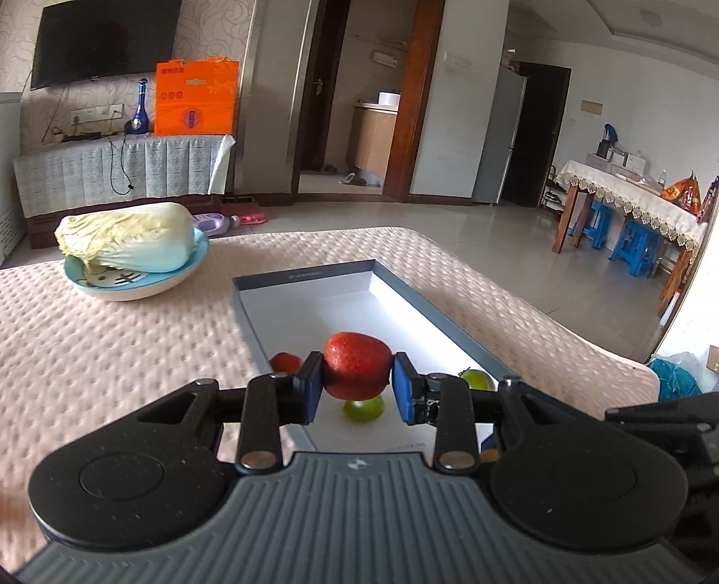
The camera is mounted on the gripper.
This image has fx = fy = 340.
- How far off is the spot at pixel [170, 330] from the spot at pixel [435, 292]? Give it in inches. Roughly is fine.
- 13 inches
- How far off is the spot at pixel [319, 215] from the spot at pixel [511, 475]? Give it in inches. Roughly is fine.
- 86 inches
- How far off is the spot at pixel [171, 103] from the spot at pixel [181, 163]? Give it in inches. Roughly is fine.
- 12 inches
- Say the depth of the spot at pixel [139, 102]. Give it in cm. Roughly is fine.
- 132 centimeters
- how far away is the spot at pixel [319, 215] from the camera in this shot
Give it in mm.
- 2175 millimeters
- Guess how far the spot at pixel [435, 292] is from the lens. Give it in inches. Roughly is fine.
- 17 inches
